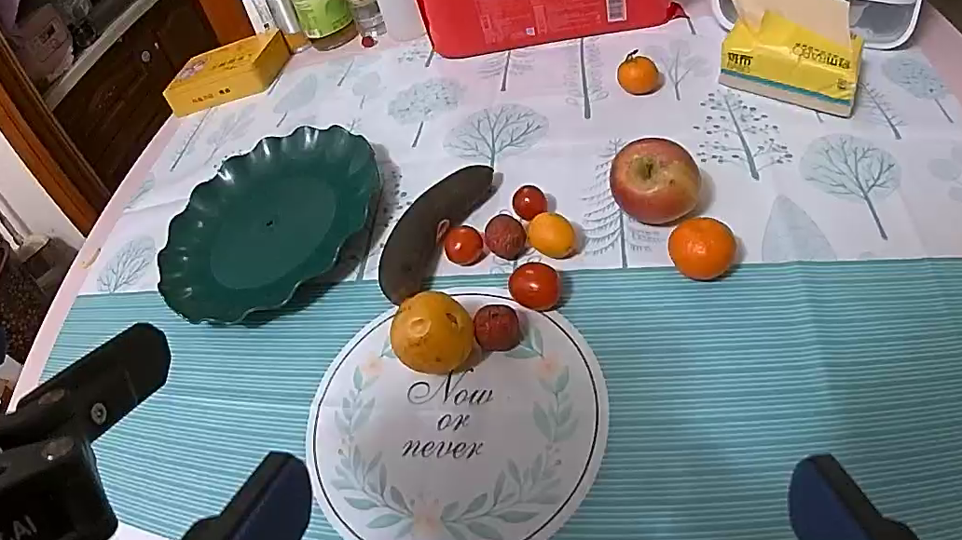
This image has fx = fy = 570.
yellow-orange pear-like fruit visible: Yes
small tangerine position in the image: <639, 73>
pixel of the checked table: Not visible
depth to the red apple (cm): 39.2
